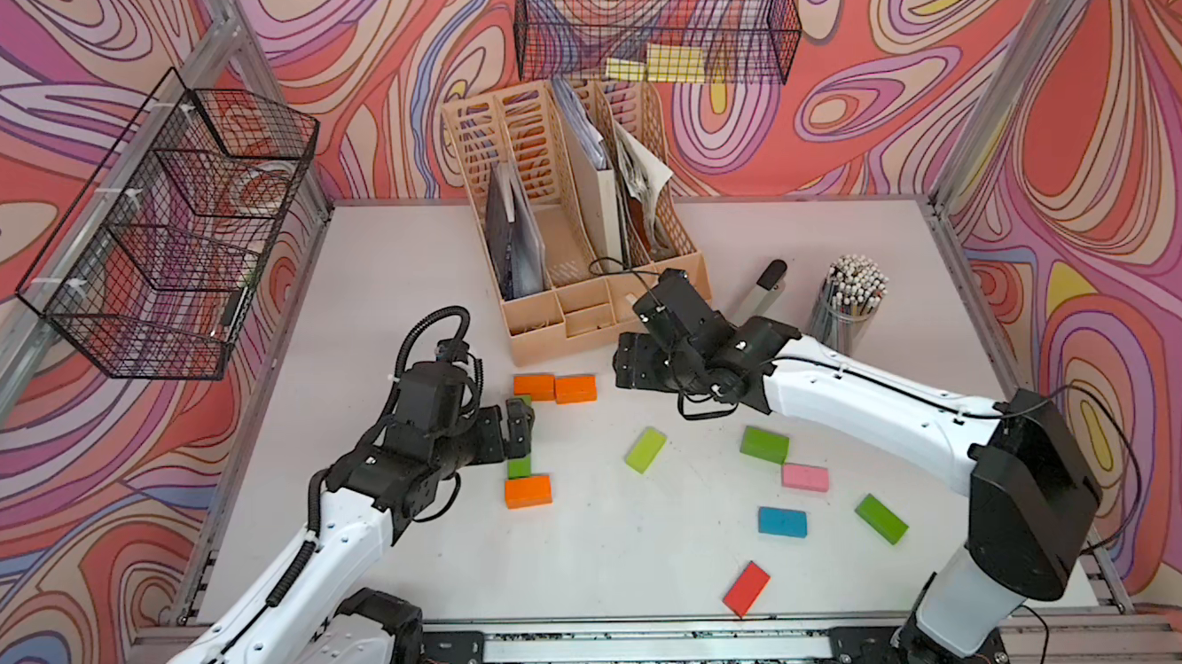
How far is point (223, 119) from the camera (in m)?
0.963
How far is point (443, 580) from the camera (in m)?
0.839
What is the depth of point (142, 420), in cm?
79.8
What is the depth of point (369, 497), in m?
0.559
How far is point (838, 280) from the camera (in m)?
0.876
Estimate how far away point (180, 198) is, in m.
0.810
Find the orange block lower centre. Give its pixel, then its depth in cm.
(531, 492), 89.0 cm
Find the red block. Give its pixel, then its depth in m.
(749, 583), 0.803 m
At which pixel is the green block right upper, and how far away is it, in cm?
(758, 441), 90.5 cm
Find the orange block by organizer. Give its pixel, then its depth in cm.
(540, 386), 96.3 cm
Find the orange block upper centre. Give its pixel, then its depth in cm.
(575, 389), 96.8 cm
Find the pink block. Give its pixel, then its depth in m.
(794, 476), 0.894 m
